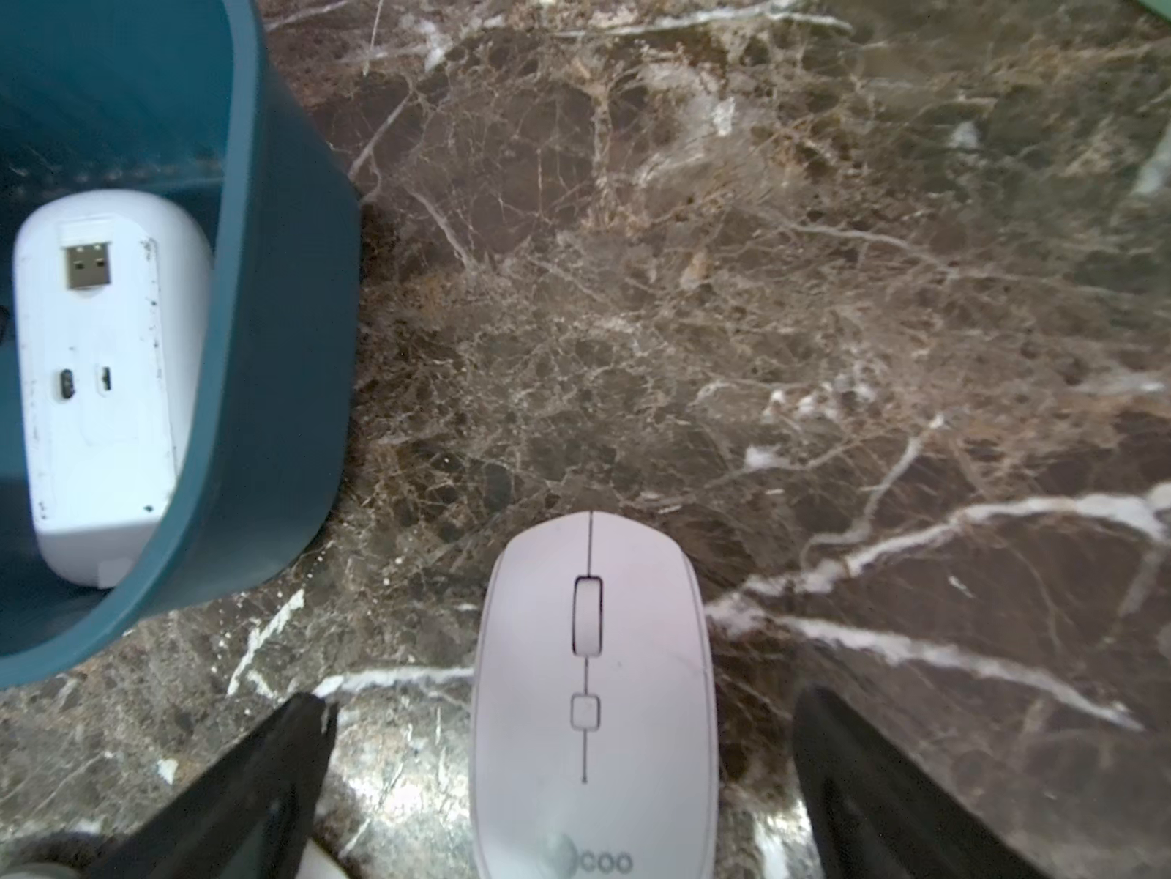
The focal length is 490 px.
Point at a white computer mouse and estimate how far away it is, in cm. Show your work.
Pixel: (595, 776)
Opposite edges: (473, 695), (713, 695)
Size in pixels = 713 - 473 = 240 px
Actual size ≈ 5.5 cm
Depth = focal length · actual size / size in pixels = 490 · 5.5 / 240 = 11.2 cm
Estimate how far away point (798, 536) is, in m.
0.135
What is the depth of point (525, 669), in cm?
11.6
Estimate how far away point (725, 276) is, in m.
0.148
